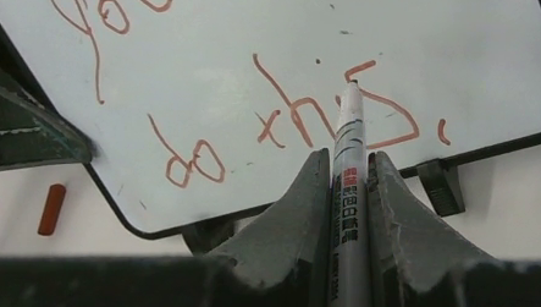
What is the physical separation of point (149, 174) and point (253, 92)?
0.100 meters

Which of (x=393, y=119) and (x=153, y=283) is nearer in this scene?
(x=153, y=283)

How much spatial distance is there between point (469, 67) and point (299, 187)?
14.7 cm

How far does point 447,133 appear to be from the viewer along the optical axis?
248mm

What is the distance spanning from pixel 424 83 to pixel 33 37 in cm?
22.8

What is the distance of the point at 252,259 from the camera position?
0.257 feet

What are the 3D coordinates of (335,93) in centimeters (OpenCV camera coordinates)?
(3.3, -3.0, 26.3)

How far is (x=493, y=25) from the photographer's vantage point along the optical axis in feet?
0.699

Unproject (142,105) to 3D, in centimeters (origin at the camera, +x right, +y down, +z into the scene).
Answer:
(-7.2, -2.8, 31.9)

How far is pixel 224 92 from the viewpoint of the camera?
0.952ft

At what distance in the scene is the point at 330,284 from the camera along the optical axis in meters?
0.097

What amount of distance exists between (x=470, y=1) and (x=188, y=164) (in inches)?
7.47

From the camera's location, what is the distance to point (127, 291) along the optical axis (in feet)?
0.117

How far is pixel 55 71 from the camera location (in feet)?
1.093

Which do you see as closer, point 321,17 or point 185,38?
point 321,17

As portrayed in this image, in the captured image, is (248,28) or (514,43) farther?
(248,28)

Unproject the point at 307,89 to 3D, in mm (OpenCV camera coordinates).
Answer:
(19, -33, 268)

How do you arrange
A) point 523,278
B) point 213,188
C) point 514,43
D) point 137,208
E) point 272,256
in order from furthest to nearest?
point 137,208 → point 213,188 → point 514,43 → point 272,256 → point 523,278

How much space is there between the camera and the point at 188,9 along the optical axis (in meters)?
0.273

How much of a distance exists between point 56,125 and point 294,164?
15.2 cm

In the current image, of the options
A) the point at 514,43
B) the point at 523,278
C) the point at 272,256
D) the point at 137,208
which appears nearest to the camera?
the point at 523,278

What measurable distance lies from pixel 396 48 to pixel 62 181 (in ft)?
1.175

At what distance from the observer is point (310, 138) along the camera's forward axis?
0.283 m
